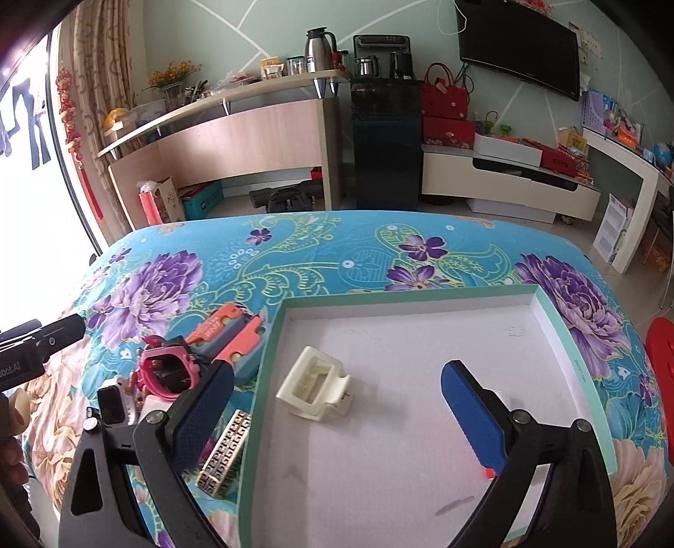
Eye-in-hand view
[INFO] farther item, the point at (x=295, y=95) vs the box at (x=548, y=312): The point at (x=295, y=95)
[INFO] the point at (x=164, y=200) z distance from camera: 117.9 cm
[INFO] camera range to the point at (x=353, y=271): 31.8 cm
[INFO] depth at the point at (x=140, y=188): 109.3 cm
